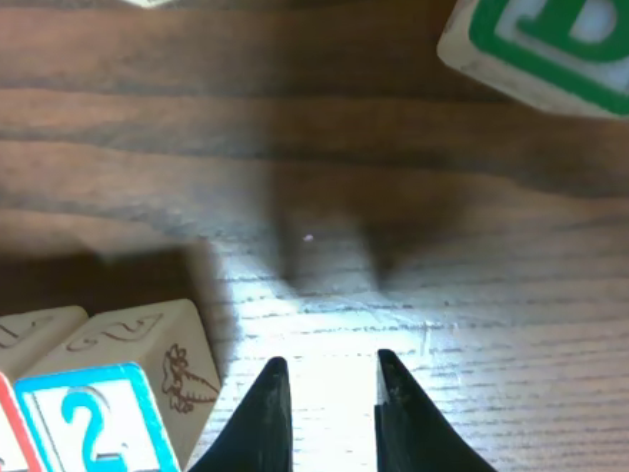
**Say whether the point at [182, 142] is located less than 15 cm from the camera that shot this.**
Yes.

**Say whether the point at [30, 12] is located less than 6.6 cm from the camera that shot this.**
No.

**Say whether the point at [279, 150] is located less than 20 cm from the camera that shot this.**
Yes.

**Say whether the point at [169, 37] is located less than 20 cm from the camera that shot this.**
Yes.

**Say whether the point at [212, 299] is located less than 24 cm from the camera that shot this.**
Yes.

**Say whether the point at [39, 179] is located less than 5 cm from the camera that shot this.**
No.

